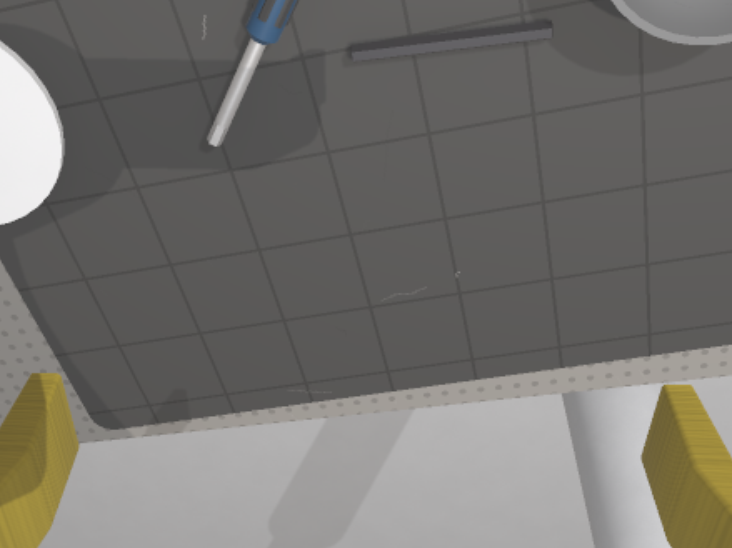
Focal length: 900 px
[request] In the actual world, the spot at 30,220 is how far from the screwdriver near 269,17?
[reply] Best guess: 15.5 centimeters.
[request] What's the camera-distance offset of the spot at 566,440 beyond the spot at 547,154?
[reply] I'd say 111.1 centimeters.
[request] So how far away from us is the screwdriver near 269,17 in this picture?
[reply] 33.4 centimeters from the camera.
